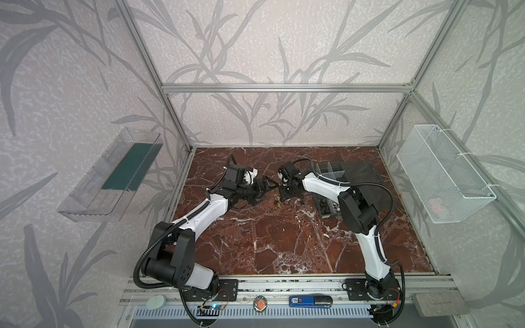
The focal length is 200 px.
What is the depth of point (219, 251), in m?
0.848
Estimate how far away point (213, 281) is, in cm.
66.2
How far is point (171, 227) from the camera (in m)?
0.449
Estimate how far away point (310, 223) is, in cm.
92.7
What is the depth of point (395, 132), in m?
1.148
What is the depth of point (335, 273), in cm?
79.4
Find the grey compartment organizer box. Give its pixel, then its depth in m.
(332, 170), 1.055 m
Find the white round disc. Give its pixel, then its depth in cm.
(157, 302), 71.2 cm
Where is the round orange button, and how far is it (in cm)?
(260, 302), 71.9 cm
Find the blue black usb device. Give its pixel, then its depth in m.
(316, 301), 0.688 m
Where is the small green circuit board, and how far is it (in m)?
(212, 307), 0.720 m
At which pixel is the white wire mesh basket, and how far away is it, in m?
(457, 189), 0.618 m
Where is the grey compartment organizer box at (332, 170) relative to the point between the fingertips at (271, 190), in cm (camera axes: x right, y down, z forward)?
31.5, -7.8, 20.3
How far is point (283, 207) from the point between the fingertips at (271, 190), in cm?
17.5
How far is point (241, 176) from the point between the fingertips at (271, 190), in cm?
18.2
